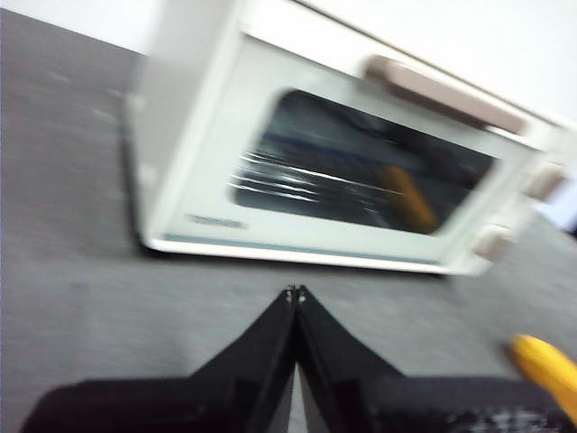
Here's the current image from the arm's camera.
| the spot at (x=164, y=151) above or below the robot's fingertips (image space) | above |
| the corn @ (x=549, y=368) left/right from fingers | right: 231 mm |
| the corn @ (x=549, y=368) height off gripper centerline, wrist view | down: 190 mm |
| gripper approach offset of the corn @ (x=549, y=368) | 198 mm |
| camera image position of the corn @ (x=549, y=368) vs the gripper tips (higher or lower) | lower |
